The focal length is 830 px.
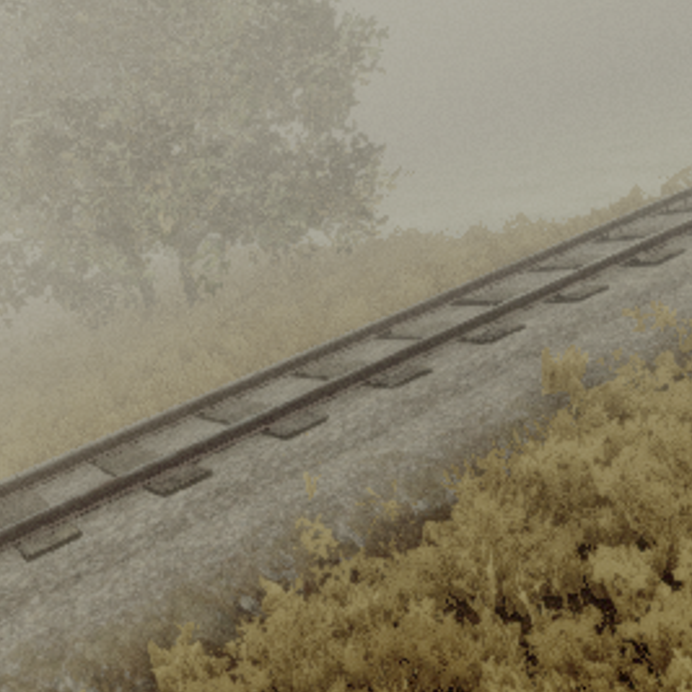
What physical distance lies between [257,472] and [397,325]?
14.2 ft

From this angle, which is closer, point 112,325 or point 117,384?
point 117,384

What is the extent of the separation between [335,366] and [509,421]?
2.95 meters

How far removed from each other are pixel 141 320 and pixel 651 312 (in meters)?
13.4

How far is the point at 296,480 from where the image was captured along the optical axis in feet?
24.8

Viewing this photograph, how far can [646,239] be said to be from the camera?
1180cm

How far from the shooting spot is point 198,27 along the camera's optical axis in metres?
15.4

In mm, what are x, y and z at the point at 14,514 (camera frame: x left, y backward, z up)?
(3408, -7927, -1724)

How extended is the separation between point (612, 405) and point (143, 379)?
953 cm

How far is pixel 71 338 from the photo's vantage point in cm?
2065

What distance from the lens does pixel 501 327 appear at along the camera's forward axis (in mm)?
10106

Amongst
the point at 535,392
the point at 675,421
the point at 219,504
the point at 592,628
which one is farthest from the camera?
the point at 535,392

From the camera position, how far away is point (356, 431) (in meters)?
8.24

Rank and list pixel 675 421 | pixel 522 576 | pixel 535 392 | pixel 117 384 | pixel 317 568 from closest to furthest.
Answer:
1. pixel 522 576
2. pixel 317 568
3. pixel 675 421
4. pixel 535 392
5. pixel 117 384

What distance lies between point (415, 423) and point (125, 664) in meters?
3.83

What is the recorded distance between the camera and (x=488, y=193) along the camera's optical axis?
3312cm

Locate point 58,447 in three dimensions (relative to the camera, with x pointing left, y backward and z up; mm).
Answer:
(4087, -11164, -1435)

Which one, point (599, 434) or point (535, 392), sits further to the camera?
point (535, 392)

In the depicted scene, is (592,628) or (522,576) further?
(522,576)

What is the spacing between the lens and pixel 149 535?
6.96 meters

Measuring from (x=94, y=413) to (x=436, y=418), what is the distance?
21.8ft

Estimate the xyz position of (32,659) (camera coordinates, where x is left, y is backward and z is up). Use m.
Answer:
(2.26, -5.45, -2.26)

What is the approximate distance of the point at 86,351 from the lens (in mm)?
19034
